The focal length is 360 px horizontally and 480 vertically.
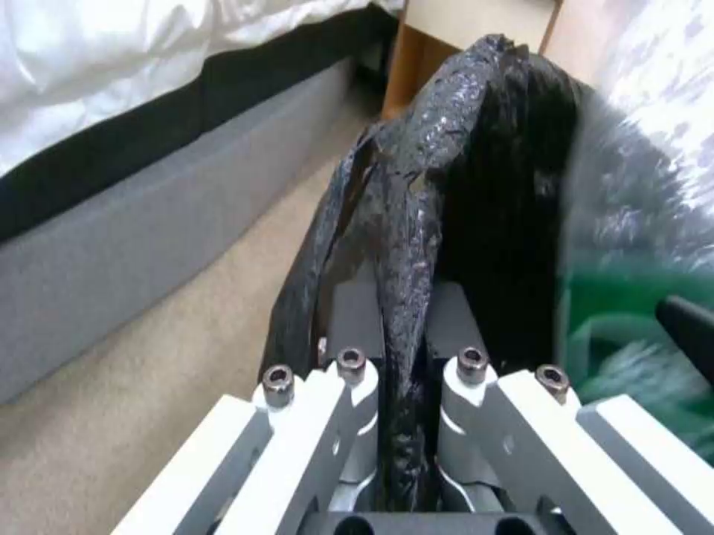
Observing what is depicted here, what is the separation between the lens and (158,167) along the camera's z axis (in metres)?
0.549

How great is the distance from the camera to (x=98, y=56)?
374 millimetres

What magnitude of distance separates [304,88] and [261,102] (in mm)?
159

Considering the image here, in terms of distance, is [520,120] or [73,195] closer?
[520,120]

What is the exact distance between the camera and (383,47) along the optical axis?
139.1 centimetres

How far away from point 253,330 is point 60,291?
273mm

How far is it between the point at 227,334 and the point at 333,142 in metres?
0.634

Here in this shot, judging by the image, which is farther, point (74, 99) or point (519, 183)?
point (74, 99)

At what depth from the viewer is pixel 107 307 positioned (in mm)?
547

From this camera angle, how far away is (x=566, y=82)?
6.37 inches

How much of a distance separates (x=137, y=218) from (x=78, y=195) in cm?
8.6

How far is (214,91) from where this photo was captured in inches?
23.34

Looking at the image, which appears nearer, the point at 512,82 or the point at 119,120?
the point at 512,82

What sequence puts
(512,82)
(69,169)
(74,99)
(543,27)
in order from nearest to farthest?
(512,82)
(74,99)
(69,169)
(543,27)

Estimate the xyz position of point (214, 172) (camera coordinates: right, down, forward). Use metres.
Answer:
(-0.254, -0.130, 0.641)

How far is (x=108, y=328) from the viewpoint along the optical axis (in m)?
0.566

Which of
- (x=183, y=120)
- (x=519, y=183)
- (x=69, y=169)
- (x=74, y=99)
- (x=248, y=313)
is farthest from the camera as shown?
(x=248, y=313)

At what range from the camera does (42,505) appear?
429mm

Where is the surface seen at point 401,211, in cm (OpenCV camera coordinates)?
(1.3, -1.4, 11.3)

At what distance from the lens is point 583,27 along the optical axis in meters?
1.128

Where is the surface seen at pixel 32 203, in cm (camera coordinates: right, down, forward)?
(-36.4, -5.6, 40.3)

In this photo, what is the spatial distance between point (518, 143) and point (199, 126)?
0.564 m

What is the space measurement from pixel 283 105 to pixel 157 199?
0.330 m
